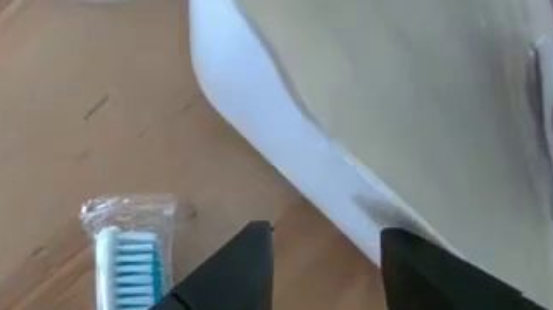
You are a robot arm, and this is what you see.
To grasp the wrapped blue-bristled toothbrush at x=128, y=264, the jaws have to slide left.
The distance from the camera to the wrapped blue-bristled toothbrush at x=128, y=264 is 0.144 m.
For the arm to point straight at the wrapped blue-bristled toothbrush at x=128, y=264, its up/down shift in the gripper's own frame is 0.022 m down.
